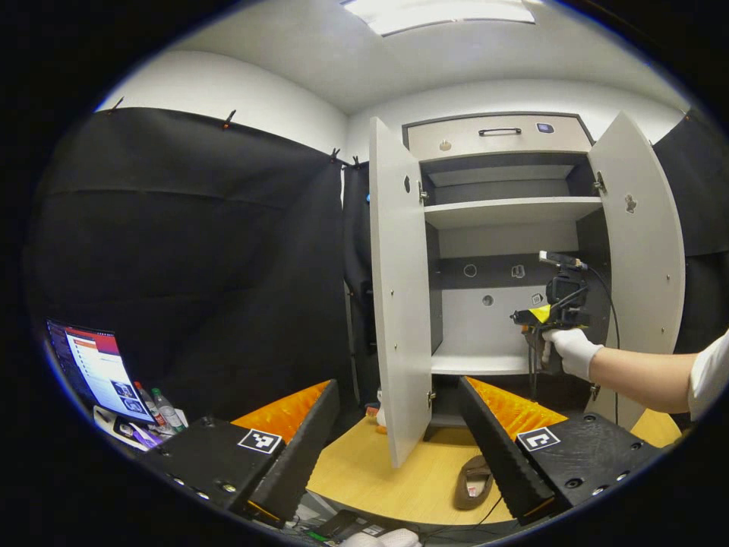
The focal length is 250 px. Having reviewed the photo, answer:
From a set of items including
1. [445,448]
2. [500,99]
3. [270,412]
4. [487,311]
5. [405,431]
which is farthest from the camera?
[500,99]

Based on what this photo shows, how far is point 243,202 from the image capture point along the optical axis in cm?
80.3

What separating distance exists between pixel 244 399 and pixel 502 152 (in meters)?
1.220

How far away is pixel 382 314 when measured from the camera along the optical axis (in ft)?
1.080

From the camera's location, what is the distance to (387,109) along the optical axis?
1.460 m

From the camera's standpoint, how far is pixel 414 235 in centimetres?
46.7

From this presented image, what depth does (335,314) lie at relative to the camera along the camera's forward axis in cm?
114.3

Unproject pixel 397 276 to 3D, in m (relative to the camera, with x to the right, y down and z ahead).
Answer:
(0.052, 0.005, 0.378)

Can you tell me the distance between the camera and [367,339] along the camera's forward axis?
1.198 m

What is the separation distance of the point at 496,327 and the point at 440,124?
0.738 meters

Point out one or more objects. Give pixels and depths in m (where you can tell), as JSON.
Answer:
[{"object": "laptop", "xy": [95, 368]}, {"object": "shoe cabinet", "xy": [512, 209], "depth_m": 0.482}, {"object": "handle", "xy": [499, 131], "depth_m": 0.439}]

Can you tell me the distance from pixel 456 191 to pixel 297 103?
1334 millimetres

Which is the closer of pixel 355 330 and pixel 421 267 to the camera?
pixel 421 267

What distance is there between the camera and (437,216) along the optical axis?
576mm

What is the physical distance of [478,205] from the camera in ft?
1.552

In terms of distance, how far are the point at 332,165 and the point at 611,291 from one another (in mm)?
1297

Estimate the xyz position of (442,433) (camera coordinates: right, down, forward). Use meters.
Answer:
(0.216, 0.571, 0.576)

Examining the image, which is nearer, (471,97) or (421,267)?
(421,267)
